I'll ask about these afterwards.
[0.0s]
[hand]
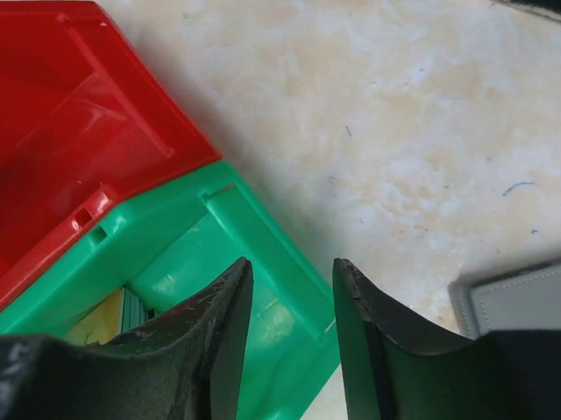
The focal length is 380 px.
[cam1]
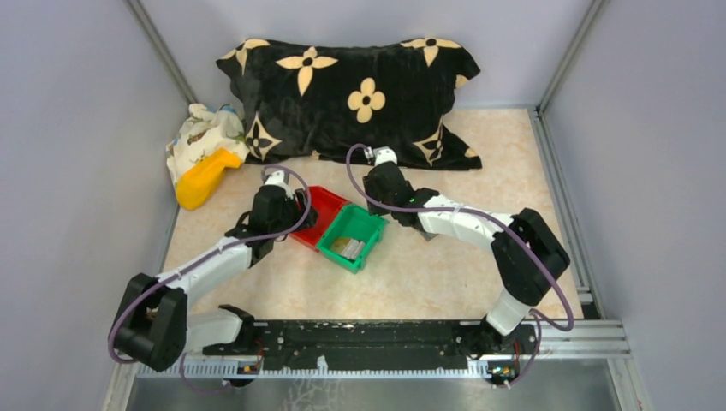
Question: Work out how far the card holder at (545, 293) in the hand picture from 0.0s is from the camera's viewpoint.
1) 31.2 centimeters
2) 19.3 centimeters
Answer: 2

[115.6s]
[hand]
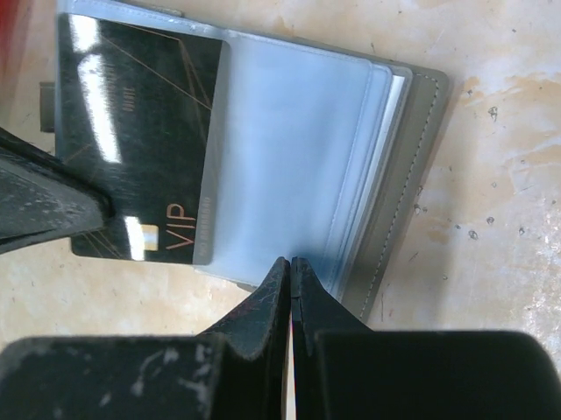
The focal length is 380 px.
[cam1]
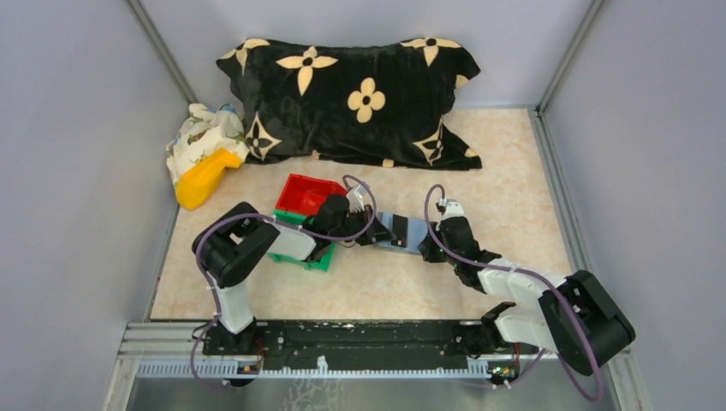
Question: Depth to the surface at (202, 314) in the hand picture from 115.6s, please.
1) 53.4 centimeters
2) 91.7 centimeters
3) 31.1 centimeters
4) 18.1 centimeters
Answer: 4

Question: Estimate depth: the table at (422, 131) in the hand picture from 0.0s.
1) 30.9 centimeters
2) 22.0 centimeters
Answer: 2

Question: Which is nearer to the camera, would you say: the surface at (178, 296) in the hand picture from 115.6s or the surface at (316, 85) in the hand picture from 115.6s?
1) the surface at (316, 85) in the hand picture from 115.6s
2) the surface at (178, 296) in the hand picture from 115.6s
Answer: 1

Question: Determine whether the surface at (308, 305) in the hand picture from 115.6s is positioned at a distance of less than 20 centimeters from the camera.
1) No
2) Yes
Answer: 2

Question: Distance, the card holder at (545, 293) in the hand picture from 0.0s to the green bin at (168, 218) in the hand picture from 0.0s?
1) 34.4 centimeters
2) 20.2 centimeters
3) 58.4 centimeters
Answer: 2

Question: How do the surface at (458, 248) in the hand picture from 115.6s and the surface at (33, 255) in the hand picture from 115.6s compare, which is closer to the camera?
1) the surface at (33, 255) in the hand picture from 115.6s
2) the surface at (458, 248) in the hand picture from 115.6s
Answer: 2

